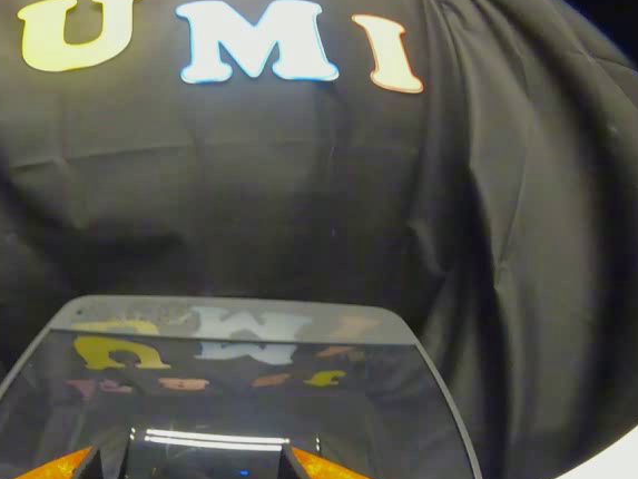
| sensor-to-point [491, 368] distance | 795mm |
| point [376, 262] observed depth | 999mm |
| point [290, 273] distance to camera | 903mm |
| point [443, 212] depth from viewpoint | 987mm |
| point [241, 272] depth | 858mm |
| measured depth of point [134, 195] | 746mm |
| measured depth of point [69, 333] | 285mm |
